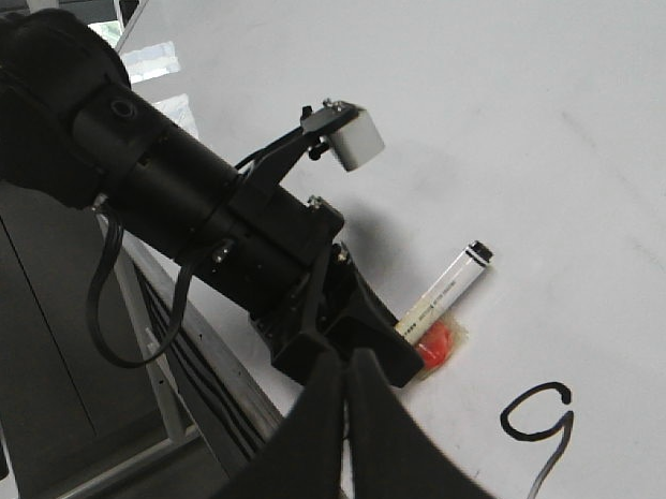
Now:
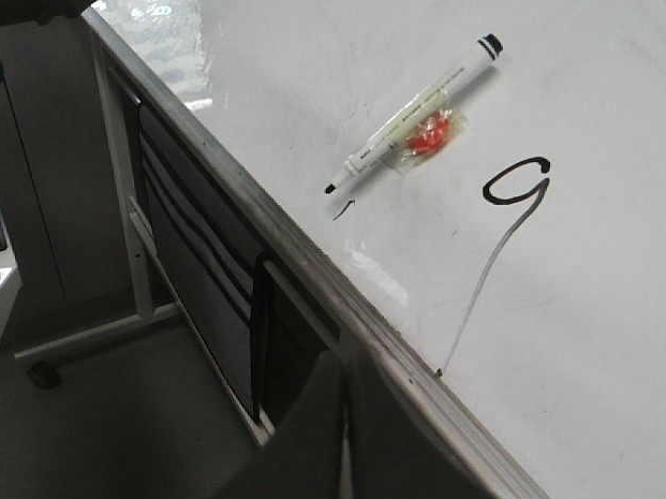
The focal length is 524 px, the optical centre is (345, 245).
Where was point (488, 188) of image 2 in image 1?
[506, 417]
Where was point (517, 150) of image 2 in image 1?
[530, 371]
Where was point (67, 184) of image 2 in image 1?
[82, 326]
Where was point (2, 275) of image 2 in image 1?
out of view
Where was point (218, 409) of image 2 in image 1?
out of view
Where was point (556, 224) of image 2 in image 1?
[591, 474]
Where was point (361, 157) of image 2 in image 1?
hidden
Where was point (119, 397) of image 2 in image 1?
out of view
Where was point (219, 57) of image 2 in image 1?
hidden
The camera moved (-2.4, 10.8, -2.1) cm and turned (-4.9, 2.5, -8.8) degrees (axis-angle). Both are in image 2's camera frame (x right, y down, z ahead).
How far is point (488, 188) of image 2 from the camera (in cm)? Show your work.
Same point in image 1: (506, 417)
Lens distortion: small
With the camera's turn undone = (506, 417) rotated by (4.9, -2.5, 8.8) degrees = (454, 387)
Parallax in y = 387 - 188 = 199 px
Pixels from centre = 387 - 245 = 142 px
Depth = (focal length × move down - pixels from centre × move ahead) / parallax = (524 × 10.8 - 142 × (-2.1)) / 199 = (5659.2 - (-298.2)) / 199 = 5957.4 / 199 = 29.9 cm
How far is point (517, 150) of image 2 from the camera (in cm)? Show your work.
Same point in image 1: (530, 371)
Lens distortion: small
With the camera's turn undone = (530, 371) rotated by (4.9, -2.5, 8.8) degrees = (484, 347)
Parallax in y = 347 - 150 = 197 px
Pixels from centre = 347 - 245 = 102 px
Depth = (focal length × move down - pixels from centre × move ahead) / parallax = (524 × 10.8 - 102 × (-2.1)) / 197 = (5659.2 - (-214.2)) / 197 = 5873.4 / 197 = 29.8 cm
